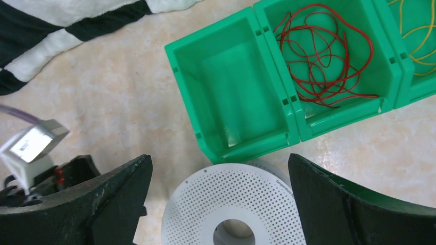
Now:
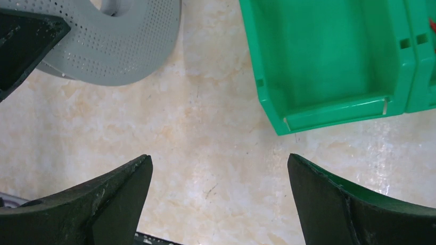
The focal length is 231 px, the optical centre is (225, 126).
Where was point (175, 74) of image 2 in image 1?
[137, 131]
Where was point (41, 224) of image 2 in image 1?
on the gripper
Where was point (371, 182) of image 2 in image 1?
hidden
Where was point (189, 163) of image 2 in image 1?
[162, 206]
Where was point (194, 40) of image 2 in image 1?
[149, 101]
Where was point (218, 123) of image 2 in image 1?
[182, 166]
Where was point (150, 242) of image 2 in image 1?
out of view
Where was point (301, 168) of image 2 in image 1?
on the gripper
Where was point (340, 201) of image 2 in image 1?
on the gripper
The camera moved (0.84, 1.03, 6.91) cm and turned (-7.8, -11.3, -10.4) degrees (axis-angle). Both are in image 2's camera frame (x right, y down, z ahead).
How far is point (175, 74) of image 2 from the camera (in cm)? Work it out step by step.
In image 1: (137, 131)
Lens distortion: small
With the camera's turn undone = (137, 131) rotated by (7.8, 11.3, 10.4) degrees = (189, 89)
Parallax in y = 89 - 74 = 15 px
Pixels from centre = 89 - 126 = -37 px
Depth = (focal length × move down - pixels from centre × move ahead) / parallax = (231 × 1.03 - (-37) × 6.91) / 15 = (237.93 - (-255.67)) / 15 = 493.6 / 15 = 32.9 cm
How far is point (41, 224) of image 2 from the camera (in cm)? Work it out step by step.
In image 1: it moves with the camera, so can't triangulate
Estimated depth ≈ 5.8 cm
